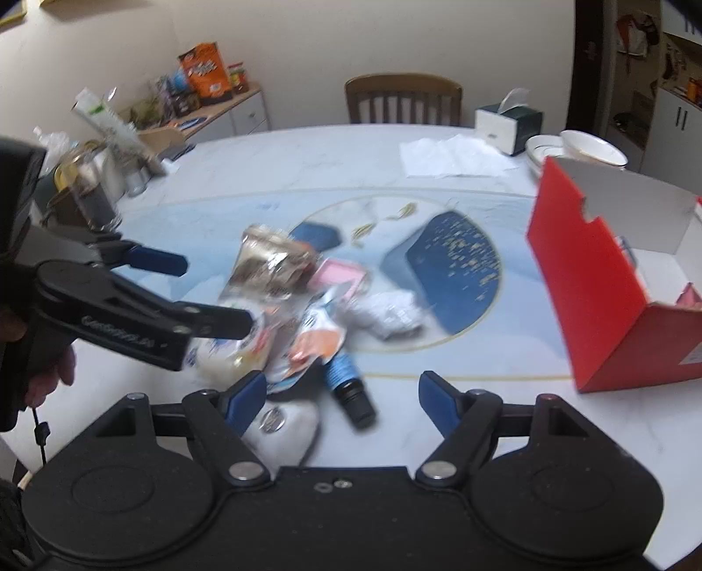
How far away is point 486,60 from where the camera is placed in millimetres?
922

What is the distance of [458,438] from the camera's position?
0.229 ft

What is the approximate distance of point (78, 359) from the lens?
11.44 inches

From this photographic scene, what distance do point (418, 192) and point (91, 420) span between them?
48.8 cm

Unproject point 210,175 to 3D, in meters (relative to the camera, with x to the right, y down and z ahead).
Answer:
(-0.260, -0.244, 0.570)

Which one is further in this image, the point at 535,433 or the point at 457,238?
the point at 457,238

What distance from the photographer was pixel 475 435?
7.0 centimetres

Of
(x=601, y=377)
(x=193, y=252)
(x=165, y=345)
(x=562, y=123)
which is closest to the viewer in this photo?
(x=165, y=345)

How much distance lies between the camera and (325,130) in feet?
2.147

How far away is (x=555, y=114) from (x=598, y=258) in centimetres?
130.5

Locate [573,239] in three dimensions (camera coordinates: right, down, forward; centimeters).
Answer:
(20.0, -5.3, 23.0)

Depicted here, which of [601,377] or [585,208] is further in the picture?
[585,208]

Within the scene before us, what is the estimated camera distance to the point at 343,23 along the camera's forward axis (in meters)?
0.912

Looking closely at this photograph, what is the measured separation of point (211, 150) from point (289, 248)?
56.9 cm

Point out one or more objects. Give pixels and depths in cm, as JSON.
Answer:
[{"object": "dark bottle", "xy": [351, 386], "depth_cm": 22.4}, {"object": "white pouch", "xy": [285, 426], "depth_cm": 20.2}]

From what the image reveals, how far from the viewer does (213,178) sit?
0.557 meters

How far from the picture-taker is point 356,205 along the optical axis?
0.421m

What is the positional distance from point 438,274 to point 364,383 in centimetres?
14.0
